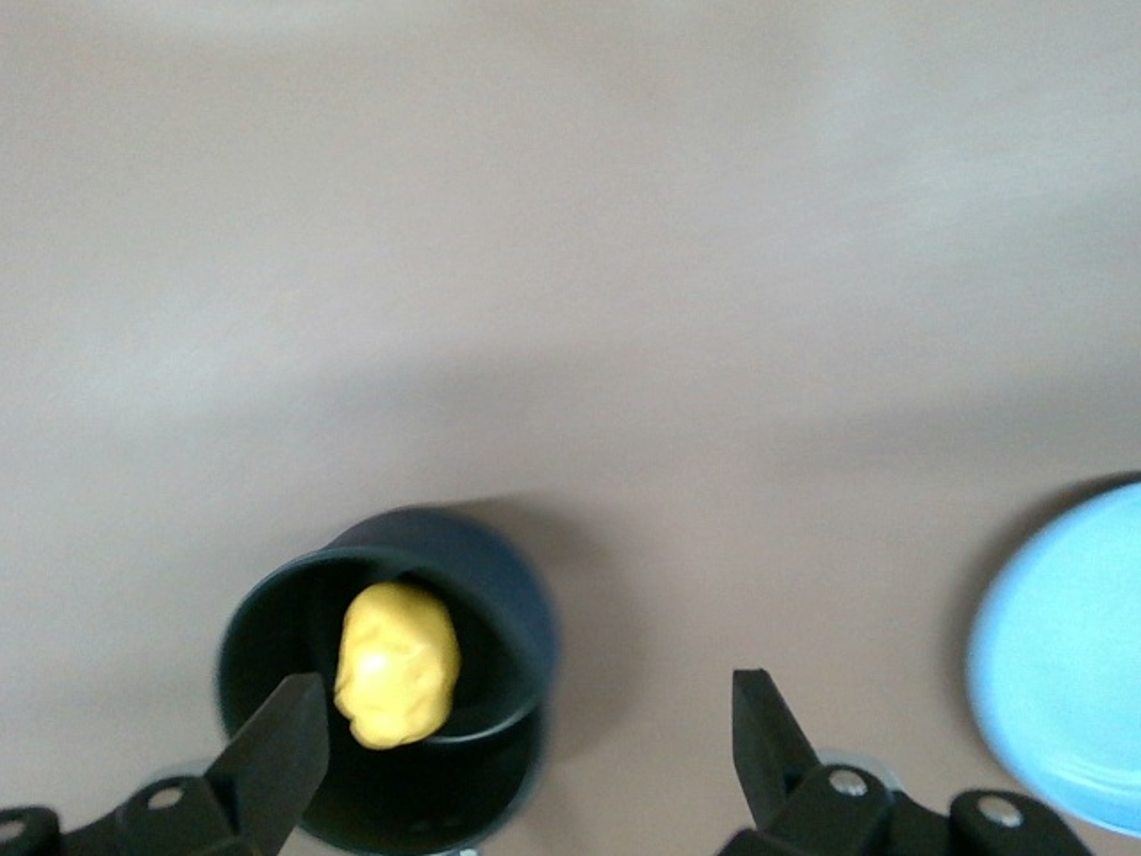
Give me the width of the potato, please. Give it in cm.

6.4 centimetres.

